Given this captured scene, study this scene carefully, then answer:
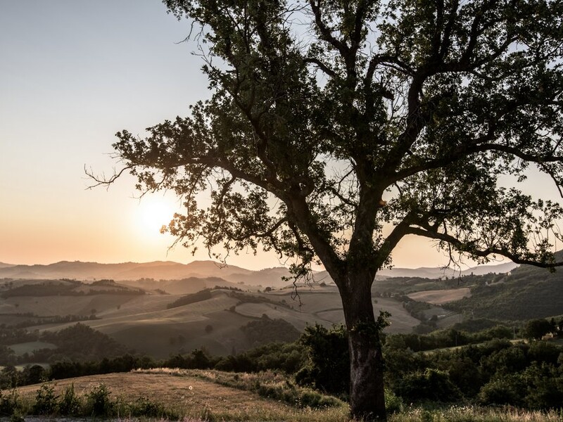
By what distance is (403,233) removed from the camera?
14.4m

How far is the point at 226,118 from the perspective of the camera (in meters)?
13.5

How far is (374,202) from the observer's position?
1419 cm

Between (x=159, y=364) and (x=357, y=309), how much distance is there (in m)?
55.2

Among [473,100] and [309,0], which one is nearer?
[473,100]

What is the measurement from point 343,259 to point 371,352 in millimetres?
3420

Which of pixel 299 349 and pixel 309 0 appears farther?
pixel 299 349

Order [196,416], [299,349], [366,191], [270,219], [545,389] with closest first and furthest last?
[196,416] < [366,191] < [270,219] < [545,389] < [299,349]

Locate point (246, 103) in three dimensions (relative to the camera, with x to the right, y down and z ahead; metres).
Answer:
(-1.06, -3.26, 12.19)

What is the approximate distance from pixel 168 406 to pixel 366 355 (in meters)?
7.53

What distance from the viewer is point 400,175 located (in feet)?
45.7

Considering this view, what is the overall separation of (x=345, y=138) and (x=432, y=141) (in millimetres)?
2717

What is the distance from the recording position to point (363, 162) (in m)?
13.9

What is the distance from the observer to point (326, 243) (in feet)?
47.6

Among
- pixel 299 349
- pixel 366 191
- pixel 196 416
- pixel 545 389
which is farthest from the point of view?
pixel 299 349

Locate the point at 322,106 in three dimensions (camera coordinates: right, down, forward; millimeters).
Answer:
(1285, -3279, 12655)

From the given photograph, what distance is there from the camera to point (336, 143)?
1271 centimetres

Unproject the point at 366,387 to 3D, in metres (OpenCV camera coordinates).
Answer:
(2.64, 5.52, 12.64)

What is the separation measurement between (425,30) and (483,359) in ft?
127

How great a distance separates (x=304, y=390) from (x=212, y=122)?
774 inches

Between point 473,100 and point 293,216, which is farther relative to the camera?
point 293,216

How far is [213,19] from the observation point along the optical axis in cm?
1200

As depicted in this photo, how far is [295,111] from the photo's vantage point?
13.1 m
